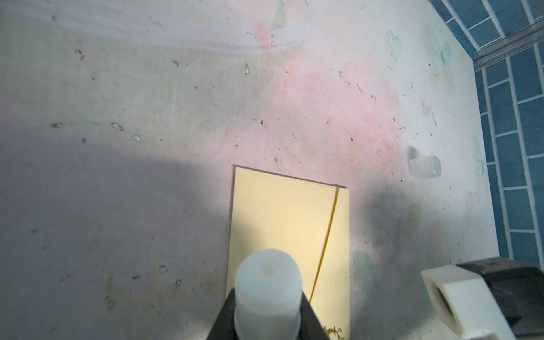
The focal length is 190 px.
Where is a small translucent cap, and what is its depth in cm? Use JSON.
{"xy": [424, 170], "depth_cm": 23.1}
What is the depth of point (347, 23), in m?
0.210
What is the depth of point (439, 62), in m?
0.347
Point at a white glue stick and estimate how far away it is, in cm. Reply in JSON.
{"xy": [269, 282], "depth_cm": 6.0}
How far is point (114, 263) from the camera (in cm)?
8.9
